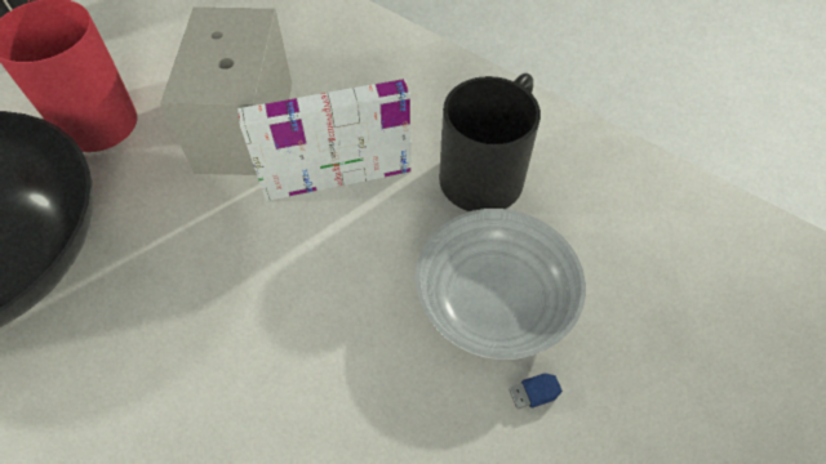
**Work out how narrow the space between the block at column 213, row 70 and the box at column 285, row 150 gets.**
approx. 0.008 m

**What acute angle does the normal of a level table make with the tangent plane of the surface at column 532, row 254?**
approx. 51°

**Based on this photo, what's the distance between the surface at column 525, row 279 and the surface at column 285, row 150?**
approx. 0.194 m

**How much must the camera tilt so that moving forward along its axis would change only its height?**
approx. 33°

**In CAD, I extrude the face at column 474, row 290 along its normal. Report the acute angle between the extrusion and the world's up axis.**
approx. 0°

